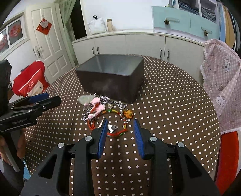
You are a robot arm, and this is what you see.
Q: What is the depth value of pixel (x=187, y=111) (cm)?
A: roughly 15.1 centimeters
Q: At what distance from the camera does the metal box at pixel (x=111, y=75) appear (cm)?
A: roughly 15.5 centimeters
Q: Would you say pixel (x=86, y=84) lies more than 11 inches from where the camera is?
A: no
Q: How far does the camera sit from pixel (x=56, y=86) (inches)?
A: roughly 11.3 inches
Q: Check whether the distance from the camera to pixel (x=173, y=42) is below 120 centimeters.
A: yes
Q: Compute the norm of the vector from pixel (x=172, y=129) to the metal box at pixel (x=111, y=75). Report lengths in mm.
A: roughly 140 millimeters
